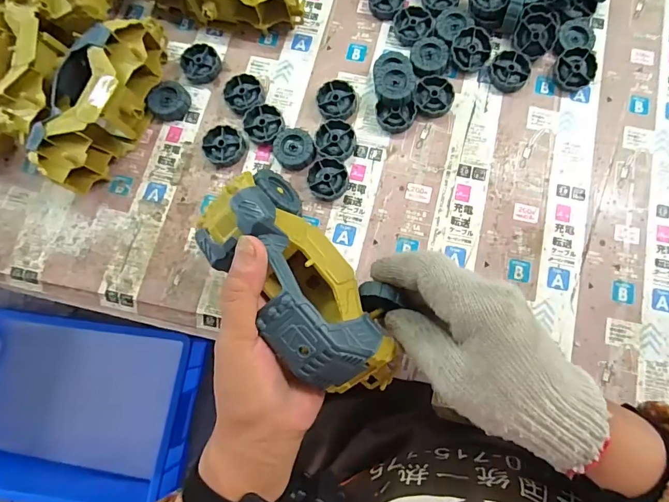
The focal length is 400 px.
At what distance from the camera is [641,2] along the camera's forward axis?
15.09 inches

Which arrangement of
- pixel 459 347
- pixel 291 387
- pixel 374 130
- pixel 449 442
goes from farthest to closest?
pixel 374 130 → pixel 449 442 → pixel 291 387 → pixel 459 347

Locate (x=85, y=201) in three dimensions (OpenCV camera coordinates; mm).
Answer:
(-237, -49, 425)

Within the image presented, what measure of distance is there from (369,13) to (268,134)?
0.562ft

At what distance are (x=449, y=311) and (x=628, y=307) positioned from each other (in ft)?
0.70

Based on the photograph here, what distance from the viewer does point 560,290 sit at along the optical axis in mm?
339

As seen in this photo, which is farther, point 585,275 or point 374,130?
point 374,130

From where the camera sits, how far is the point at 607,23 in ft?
1.26

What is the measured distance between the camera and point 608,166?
35.5cm

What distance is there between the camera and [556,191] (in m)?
0.36

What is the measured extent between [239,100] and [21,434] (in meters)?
1.18

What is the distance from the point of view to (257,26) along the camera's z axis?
1.390 ft

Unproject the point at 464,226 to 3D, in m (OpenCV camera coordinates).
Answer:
(0.122, -0.022, 0.363)

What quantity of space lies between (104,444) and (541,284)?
121.0 cm

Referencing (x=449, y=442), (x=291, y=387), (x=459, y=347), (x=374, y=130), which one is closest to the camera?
(x=459, y=347)

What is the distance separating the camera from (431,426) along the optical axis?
1.192 ft

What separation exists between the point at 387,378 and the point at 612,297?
22.2 cm

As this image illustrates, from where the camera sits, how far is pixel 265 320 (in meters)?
0.25

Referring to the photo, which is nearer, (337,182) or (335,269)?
(335,269)

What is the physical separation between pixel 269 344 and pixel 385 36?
1.097ft

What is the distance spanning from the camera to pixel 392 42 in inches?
16.15

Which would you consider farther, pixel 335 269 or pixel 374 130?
pixel 374 130

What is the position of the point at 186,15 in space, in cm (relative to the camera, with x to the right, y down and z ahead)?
(-15.4, -25.2, 45.3)
